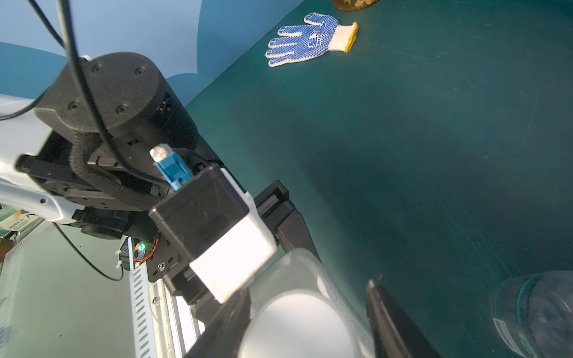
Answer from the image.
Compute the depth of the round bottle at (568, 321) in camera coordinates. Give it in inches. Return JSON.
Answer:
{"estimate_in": 5.1}
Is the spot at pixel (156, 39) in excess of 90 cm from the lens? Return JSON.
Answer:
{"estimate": false}
